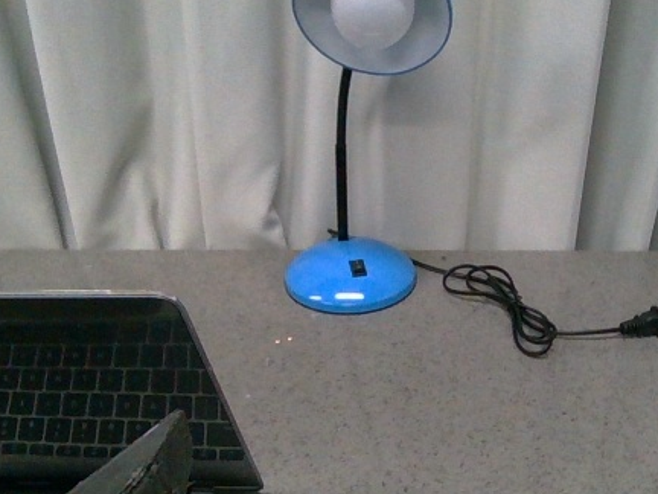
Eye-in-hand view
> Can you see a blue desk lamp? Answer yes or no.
yes
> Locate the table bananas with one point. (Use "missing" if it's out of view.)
missing
